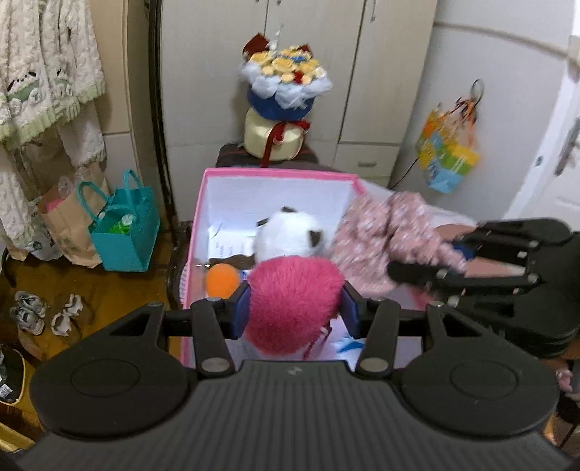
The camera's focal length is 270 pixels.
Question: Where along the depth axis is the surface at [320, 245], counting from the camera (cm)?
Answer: 29.8

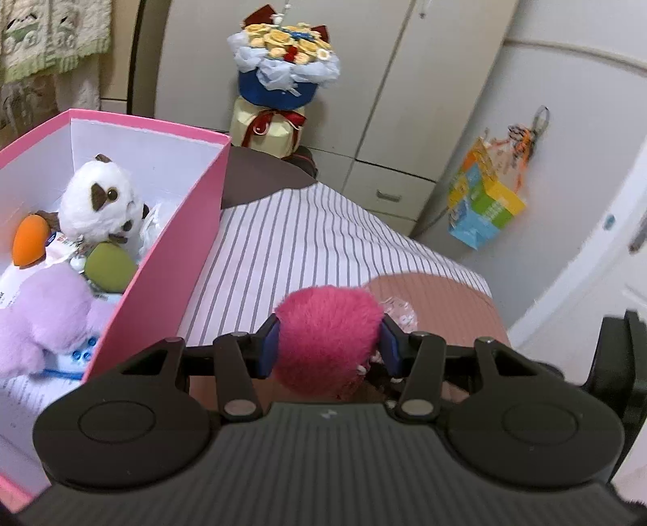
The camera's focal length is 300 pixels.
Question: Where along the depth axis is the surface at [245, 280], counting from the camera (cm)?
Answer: 27.5

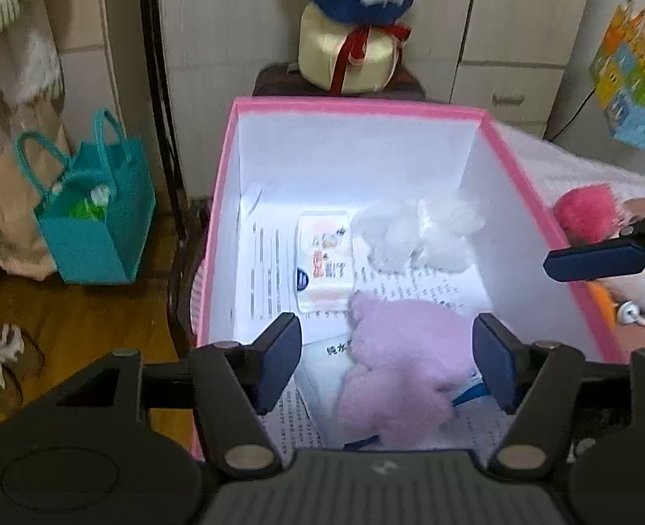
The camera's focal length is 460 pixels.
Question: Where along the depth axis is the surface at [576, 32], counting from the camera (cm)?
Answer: 99.9

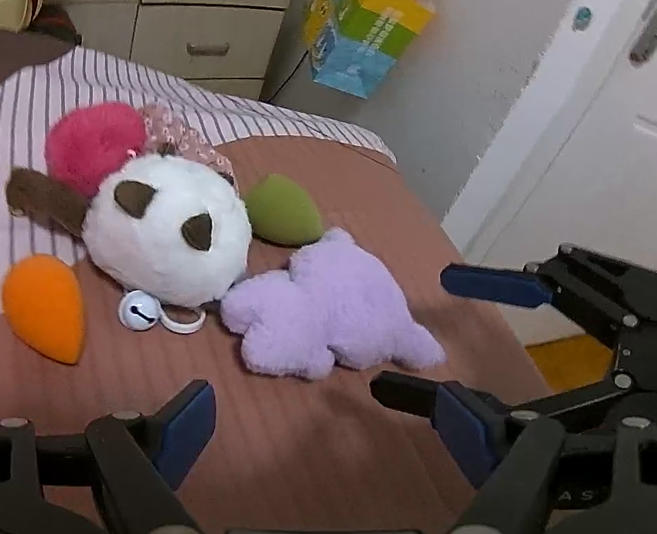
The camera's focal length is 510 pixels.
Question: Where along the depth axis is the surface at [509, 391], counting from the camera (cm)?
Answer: 31.5

